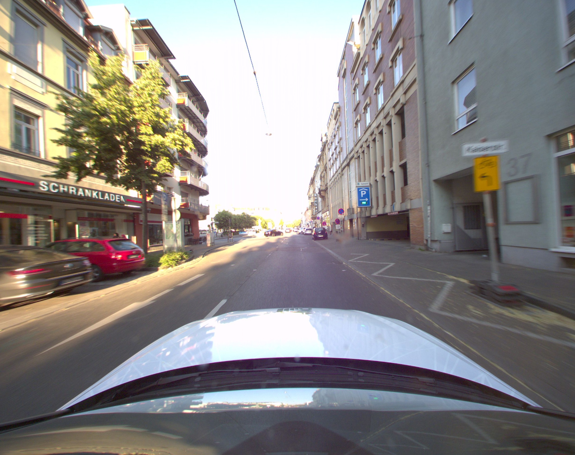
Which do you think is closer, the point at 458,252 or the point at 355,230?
the point at 458,252

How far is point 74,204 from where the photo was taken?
11.2 metres

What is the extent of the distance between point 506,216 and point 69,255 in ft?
40.3

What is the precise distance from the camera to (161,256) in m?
10.1

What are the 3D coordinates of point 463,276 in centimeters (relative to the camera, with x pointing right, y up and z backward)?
(435, -127, -544)

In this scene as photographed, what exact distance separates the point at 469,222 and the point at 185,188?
83.3 feet

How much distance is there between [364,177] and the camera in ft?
64.5

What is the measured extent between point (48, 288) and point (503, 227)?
12.1 m

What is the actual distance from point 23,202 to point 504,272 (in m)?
18.3

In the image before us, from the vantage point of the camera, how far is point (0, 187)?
9036 millimetres

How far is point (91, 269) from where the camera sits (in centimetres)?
595

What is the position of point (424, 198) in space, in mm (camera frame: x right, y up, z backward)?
(6343, 1292, -10258)

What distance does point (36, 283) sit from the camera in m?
4.70

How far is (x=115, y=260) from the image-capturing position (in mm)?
7469

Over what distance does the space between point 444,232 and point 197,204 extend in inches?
1033

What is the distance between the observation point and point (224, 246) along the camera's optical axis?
23550mm

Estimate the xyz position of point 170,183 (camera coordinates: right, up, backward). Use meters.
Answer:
(-12.20, 4.21, -21.67)

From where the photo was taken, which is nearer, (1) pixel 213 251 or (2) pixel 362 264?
(2) pixel 362 264

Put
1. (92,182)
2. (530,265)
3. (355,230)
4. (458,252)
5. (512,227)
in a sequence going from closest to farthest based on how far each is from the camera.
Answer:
(530,265) < (512,227) < (458,252) < (92,182) < (355,230)

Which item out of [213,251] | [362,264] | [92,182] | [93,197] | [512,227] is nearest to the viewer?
[512,227]

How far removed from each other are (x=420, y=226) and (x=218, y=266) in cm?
1000

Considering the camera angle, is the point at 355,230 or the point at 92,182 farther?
the point at 355,230

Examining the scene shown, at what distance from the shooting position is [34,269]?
4749 mm
